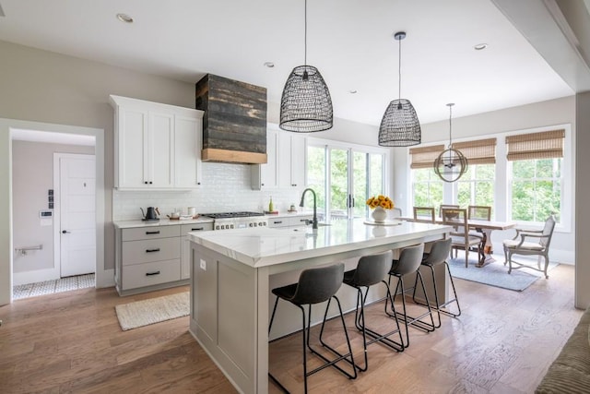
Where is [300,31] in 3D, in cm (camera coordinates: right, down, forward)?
(5, -177, 318)

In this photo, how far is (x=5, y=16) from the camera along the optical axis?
9.52 feet

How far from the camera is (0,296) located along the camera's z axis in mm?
3381

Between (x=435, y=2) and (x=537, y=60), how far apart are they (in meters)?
2.23

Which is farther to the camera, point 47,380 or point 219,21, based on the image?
point 219,21

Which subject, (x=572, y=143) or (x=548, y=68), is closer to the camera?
(x=548, y=68)

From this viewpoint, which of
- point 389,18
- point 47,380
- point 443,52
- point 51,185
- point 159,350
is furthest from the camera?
point 51,185

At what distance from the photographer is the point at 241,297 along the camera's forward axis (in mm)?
1929

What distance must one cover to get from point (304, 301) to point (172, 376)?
113 cm

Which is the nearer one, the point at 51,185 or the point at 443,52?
the point at 443,52

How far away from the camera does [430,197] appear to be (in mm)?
7375

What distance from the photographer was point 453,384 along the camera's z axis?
205 cm

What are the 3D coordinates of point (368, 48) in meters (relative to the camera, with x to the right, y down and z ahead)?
(0.88, -1.78, 3.54)

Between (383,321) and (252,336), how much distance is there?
1.69 m

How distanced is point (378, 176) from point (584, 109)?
466 centimetres

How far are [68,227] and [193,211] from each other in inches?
82.5

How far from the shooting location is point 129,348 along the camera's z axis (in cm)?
250

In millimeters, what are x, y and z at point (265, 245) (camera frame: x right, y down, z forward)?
(-203, 342, 2072)

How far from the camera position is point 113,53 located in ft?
12.0

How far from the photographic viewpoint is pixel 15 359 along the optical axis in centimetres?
231

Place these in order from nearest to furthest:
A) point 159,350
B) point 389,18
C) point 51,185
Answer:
point 159,350
point 389,18
point 51,185

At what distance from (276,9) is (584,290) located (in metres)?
4.46

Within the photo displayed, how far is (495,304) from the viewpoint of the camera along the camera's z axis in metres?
3.48
